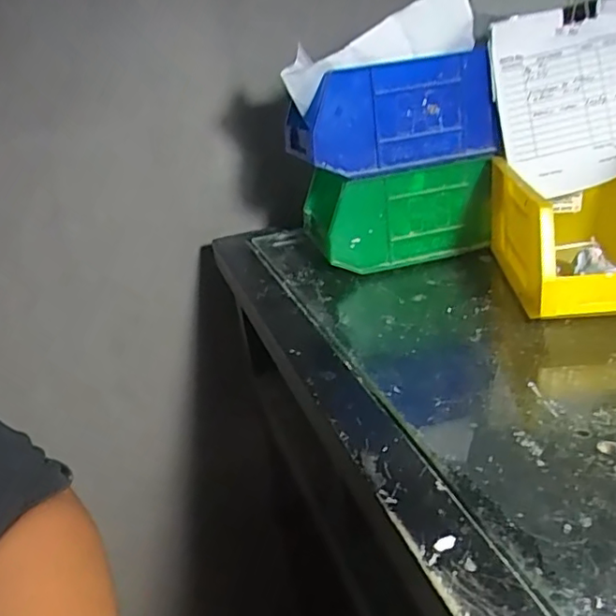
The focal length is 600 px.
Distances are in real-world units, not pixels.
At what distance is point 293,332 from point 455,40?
0.889 ft

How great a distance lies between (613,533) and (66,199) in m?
0.651

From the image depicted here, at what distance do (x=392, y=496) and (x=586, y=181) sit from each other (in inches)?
12.31

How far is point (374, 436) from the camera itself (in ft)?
1.106

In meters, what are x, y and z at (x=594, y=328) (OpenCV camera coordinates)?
(0.196, 0.014, 0.413)

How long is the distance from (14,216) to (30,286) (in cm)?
9.2

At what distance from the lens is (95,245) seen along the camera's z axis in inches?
28.81

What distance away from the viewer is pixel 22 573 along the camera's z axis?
26.6 centimetres

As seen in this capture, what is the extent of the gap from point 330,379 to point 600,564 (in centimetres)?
19.3

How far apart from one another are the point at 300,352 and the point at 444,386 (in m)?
0.110

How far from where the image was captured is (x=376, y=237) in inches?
20.65

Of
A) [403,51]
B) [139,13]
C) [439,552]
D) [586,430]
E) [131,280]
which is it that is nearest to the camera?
[439,552]

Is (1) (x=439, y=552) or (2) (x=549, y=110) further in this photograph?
(2) (x=549, y=110)

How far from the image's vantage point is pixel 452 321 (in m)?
0.441

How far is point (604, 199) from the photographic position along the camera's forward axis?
0.474 metres

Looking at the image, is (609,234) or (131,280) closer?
(609,234)

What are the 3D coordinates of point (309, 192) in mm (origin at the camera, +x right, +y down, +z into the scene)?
(1, -109, 572)

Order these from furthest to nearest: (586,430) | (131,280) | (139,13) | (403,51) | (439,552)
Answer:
1. (131,280)
2. (139,13)
3. (403,51)
4. (586,430)
5. (439,552)

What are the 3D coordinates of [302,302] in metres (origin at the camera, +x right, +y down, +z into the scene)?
(-0.004, -0.004, 0.507)

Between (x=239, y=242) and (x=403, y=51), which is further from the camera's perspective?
(x=239, y=242)

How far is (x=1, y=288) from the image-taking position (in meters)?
0.687

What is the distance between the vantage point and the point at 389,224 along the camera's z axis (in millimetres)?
522

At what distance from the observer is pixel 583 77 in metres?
0.474
